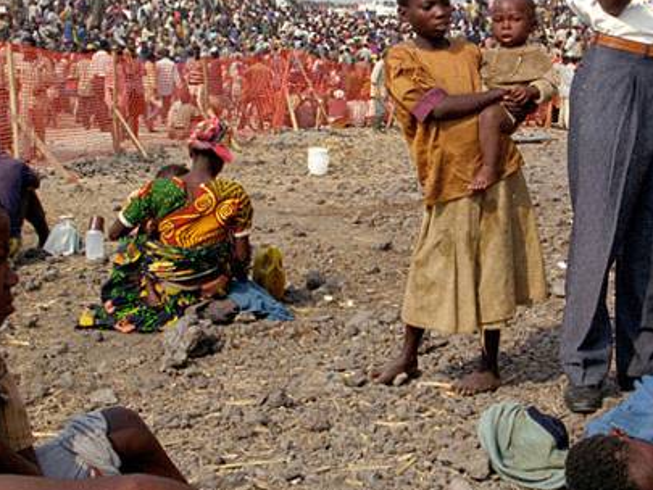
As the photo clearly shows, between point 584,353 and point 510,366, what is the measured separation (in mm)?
737

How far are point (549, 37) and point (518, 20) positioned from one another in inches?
1012

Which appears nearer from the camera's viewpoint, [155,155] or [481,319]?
[481,319]

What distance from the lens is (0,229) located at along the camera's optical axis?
2318 mm

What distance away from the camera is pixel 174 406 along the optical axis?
14.8 ft

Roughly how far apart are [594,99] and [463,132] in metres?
0.57

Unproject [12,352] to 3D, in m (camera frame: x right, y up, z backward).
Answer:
(-1.60, -0.54, -5.52)

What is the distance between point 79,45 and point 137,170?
49.8 feet

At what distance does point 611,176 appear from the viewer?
150 inches

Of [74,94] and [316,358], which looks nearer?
[316,358]

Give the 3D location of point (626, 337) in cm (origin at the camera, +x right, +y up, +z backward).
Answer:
(121, -37, -412)

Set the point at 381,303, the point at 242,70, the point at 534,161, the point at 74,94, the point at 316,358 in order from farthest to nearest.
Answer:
the point at 242,70 → the point at 74,94 → the point at 534,161 → the point at 381,303 → the point at 316,358

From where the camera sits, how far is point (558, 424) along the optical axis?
3548 mm

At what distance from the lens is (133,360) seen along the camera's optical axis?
5.24 meters

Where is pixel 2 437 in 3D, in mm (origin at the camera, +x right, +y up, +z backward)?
(-738, -439, -2485)

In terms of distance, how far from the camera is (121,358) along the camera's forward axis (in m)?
5.32

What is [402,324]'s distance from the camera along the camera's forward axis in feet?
17.9

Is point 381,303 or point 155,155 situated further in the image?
point 155,155

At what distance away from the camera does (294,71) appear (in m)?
21.5

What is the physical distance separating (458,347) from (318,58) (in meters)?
18.8

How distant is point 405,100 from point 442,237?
0.58 meters

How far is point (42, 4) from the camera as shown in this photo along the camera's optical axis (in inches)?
1412

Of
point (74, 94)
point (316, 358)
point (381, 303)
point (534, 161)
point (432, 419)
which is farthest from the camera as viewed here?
point (74, 94)
